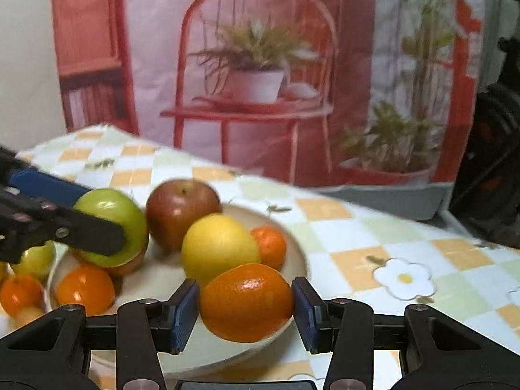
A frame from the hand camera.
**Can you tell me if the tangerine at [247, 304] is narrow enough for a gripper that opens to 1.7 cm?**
No

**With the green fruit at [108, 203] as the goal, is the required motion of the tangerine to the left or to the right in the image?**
Left

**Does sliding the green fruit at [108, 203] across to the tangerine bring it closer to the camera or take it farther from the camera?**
Closer

